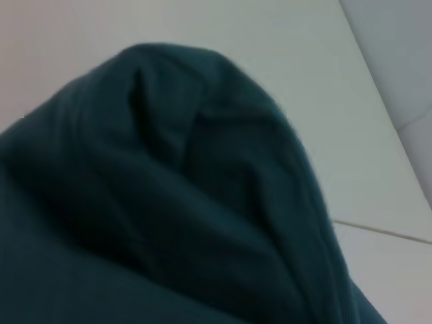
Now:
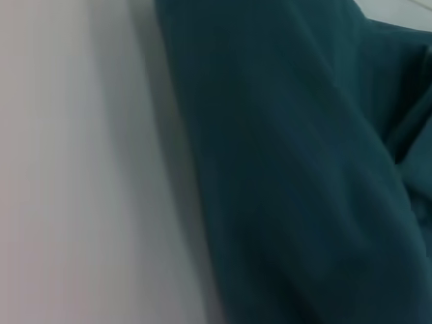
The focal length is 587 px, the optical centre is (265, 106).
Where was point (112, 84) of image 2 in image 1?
out of view
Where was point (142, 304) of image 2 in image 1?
out of view
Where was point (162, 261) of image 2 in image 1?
out of view
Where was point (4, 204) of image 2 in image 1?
out of view
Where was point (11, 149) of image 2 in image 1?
out of view
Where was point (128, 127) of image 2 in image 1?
out of view
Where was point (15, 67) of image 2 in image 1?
out of view
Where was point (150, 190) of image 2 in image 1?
out of view
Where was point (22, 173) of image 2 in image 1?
out of view
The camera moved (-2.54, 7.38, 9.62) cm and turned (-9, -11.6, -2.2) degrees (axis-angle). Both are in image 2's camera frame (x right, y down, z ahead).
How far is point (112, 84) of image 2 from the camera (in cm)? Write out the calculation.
Same point in image 1: out of view, so can't triangulate
Depth by eye ≈ 21.3 cm
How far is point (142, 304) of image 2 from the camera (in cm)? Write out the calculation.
Same point in image 1: out of view, so can't triangulate
Depth by eye ≈ 18.6 cm
